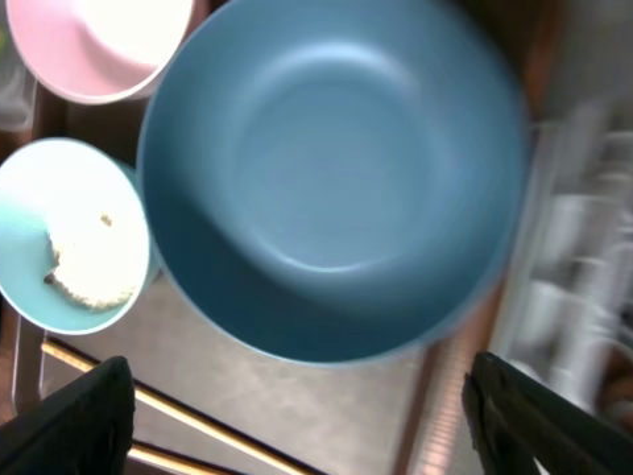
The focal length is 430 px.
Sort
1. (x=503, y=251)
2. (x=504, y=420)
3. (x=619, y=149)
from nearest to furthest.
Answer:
(x=504, y=420), (x=619, y=149), (x=503, y=251)

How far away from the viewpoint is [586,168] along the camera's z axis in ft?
0.64

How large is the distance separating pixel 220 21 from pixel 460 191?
15.9 centimetres

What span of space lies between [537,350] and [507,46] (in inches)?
6.44

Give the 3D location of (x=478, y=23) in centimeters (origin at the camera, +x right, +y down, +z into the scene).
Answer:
(9.0, -12.0, 24.4)

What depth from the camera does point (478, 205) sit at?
0.770 feet

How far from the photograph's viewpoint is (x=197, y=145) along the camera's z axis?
255 millimetres

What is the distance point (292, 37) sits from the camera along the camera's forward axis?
238 millimetres

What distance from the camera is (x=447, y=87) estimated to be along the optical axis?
0.746ft

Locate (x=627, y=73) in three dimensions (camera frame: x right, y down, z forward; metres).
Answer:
(0.131, -0.069, 0.187)

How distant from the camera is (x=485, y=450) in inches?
3.41

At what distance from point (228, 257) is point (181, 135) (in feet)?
0.26

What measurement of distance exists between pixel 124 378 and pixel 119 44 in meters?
0.26

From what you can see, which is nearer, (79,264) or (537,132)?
(537,132)

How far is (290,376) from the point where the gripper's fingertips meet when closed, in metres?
0.20

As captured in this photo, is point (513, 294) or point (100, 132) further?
point (100, 132)

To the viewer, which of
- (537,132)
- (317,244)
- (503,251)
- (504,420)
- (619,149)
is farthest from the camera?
(317,244)

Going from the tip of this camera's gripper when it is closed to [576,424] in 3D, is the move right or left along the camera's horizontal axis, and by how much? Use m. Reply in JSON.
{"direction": "right", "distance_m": 0.046}

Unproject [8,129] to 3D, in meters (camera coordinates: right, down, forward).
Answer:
(-0.227, -0.079, 0.300)

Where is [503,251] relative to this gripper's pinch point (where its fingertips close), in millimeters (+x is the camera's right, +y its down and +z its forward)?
(96, -28, 118)

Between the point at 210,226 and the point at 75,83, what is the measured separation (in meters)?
0.12

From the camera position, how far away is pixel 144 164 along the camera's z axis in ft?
0.77

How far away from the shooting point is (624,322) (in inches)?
9.63

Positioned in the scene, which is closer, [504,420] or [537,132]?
[504,420]

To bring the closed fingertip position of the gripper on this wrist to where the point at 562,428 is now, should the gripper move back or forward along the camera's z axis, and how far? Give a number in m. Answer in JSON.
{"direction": "back", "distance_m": 0.028}

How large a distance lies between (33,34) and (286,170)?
0.563 ft

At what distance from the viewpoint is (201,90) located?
0.791ft
